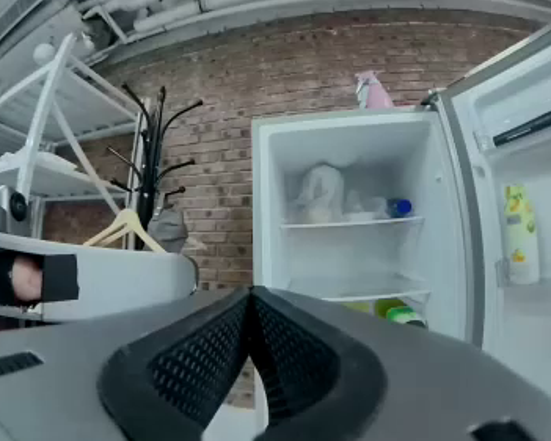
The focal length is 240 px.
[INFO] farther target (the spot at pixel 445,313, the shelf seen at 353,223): the shelf seen at 353,223
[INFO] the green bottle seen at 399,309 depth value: 0.663 metres
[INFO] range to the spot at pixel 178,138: 1.137 metres
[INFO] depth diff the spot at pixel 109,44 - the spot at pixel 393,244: 0.231 metres
